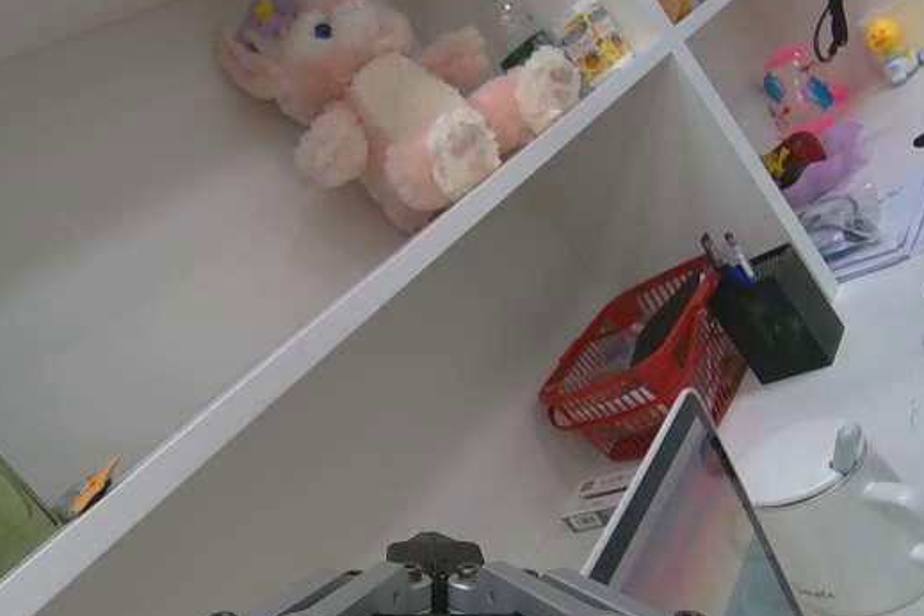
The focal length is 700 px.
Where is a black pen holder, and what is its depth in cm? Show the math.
Position in the image: (782, 324)
Edges: (755, 283), (812, 369)
Size in the image = √((812 - 755)² + (369 - 283)²) = 103 px
Real size ≈ 10.3 cm
Distance = focal length × real size / size in the image = 700 × 10.3 / 103 = 70.0 cm
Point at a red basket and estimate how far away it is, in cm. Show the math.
Position in the image: (616, 408)
Edges: (548, 413), (724, 330)
Size in the image = √((724 - 548)² + (413 - 330)²) = 195 px
Real size ≈ 20.4 cm
Distance = focal length × real size / size in the image = 700 × 20.4 / 195 = 73.2 cm
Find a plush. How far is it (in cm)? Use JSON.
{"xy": [396, 98], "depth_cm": 64.1}
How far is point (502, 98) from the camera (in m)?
0.62
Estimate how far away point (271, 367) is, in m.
0.37
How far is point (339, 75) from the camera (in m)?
0.65
